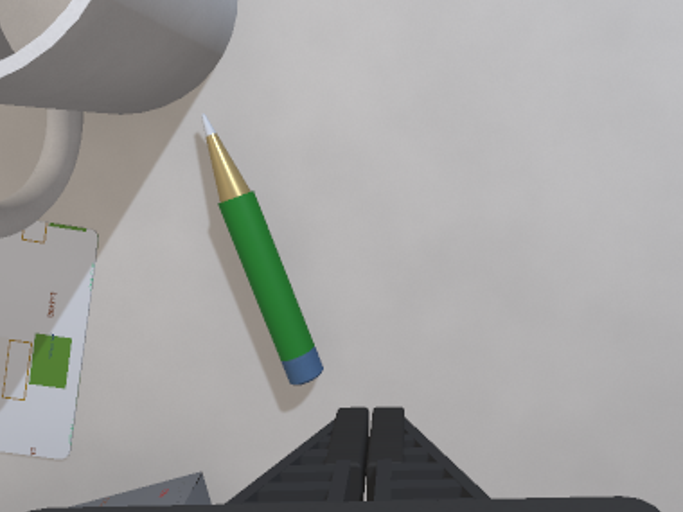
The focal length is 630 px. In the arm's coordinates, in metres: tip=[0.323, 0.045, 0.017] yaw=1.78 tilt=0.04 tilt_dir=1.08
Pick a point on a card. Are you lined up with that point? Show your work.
Card: at (8, 340)
Spot straight below the gripper: (375, 341)
Offset right in the picture ≈ -0.131 m
Offset up in the picture ≈ 0.004 m
Picture right, in the arm's axes = (cos(yaw), sin(yaw)) = (cos(1.78), sin(1.78)) = (-0.208, 0.978)
Picture up, in the arm's axes = (-sin(yaw), cos(yaw)) = (-0.978, -0.208)
Move = offset right × picture right + offset up × picture up = -0.131 × (-0.208, 0.978) + 0.004 × (-0.978, -0.208) = (0.023, -0.129) m
New position = tip + move = (0.323, 0.045) + (0.023, -0.129) = (0.346, -0.084) m
Length of the move = √(0.023² + (-0.129)²) = 0.131 m
Lined up (within 0.02 m)? 0.131 ≥ 0.02, so no
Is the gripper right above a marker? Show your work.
Marker: at (263, 266)
Spot straight below the gripper: (375, 341)
Offset right in the picture ≈ -0.038 m
Offset up in the picture ≈ 0.033 m
Picture right, in the arm's axes = (cos(yaw), sin(yaw)) = (cos(1.78), sin(1.78)) = (-0.208, 0.978)
Picture up, in the arm's axes = (-sin(yaw), cos(yaw)) = (-0.978, -0.208)
Move = offset right × picture right + offset up × picture up = -0.038 × (-0.208, 0.978) + 0.033 × (-0.978, -0.208) = (-0.024, -0.044) m
New position = tip + move = (0.323, 0.045) + (-0.024, -0.044) = (0.299, 0.001) m
Length of the move = √((-0.024)² + (-0.044)²) = 0.050 m
Lined up (within 0.02 m)? 0.050 ≥ 0.02, so no
